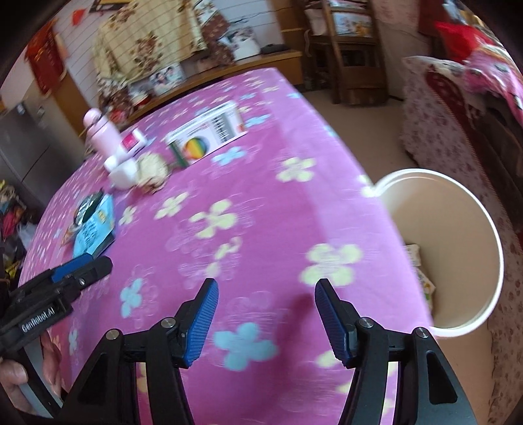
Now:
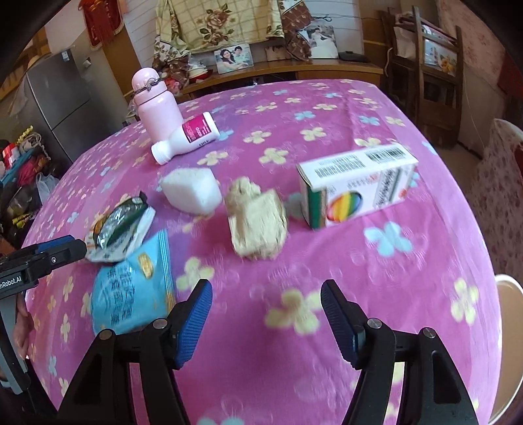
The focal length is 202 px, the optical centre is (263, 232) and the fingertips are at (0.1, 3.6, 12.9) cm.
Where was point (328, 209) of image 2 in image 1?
[185, 153]
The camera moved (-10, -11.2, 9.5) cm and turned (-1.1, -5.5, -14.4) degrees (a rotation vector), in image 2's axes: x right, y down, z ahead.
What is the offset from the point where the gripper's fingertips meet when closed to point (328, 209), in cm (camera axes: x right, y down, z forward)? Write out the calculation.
Same point in image 1: (185, 153)
Lens distortion: too large to triangulate
Depth: about 15.0 cm
Right of the camera: about 5.0 cm
Down from the camera: about -1.8 cm
From the fingertips = (right, down, depth) - fingertips = (5.0, -1.8, 15.0) - (0.1, 3.6, 12.9) = (4.9, -5.4, 2.1) cm
Would the fingertips close on that exact spot? no
